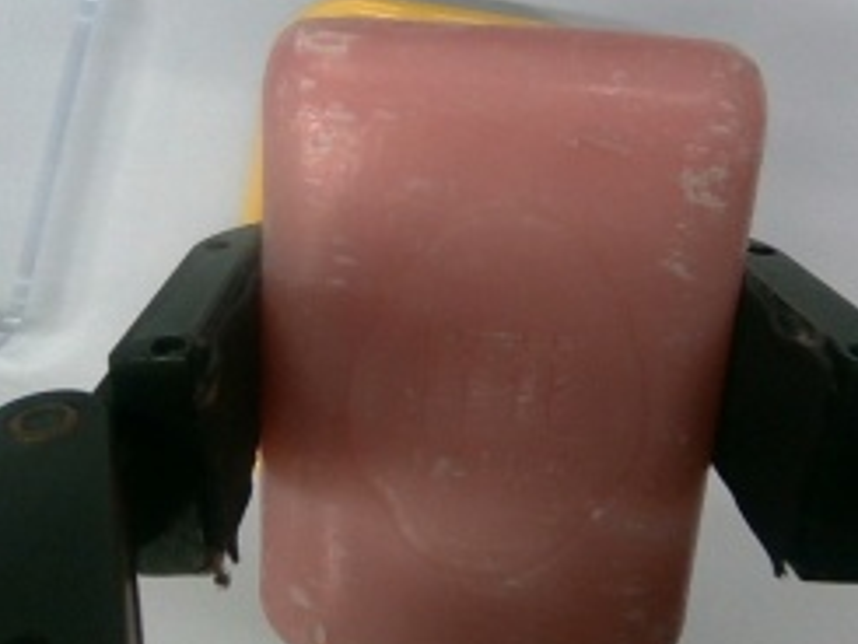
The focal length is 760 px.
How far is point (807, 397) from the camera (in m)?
0.07
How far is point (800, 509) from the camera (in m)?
0.07
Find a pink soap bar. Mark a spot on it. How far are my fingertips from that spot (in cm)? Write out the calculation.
Where the fingertips would meet: pixel (461, 292), depth ≈ 11.2 cm
Pink soap bar: pixel (509, 166), depth ≈ 6.5 cm
Ahead = object depth - fingertip depth = 6.5 - 11.2 = -4.7 cm
Right of the fingertips ≈ 0.0 cm
Down from the fingertips ≈ -1.4 cm
Straight-line distance = √(ahead² + right² + down²) = √((-4.7)² + 0.0² + (-1.4)²) = 4.9 cm
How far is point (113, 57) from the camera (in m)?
0.24
